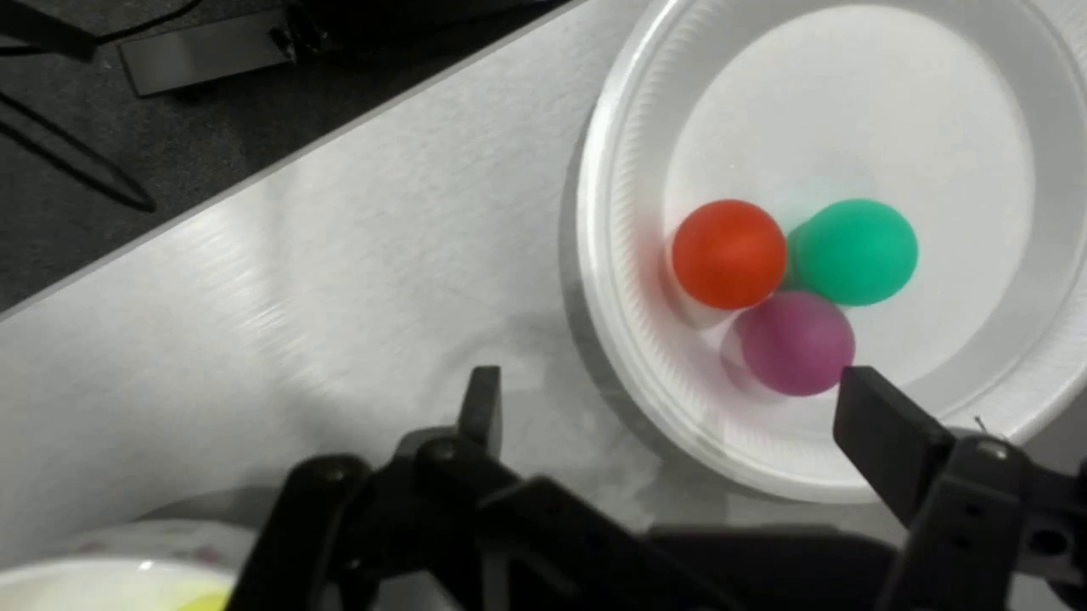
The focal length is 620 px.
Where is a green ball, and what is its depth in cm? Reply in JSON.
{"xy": [858, 253], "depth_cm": 21.2}
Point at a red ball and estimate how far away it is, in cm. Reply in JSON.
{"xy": [729, 255], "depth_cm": 20.3}
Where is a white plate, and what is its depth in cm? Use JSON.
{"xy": [899, 94], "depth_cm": 24.0}
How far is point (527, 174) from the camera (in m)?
0.233
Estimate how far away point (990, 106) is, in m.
0.244
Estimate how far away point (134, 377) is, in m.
0.227
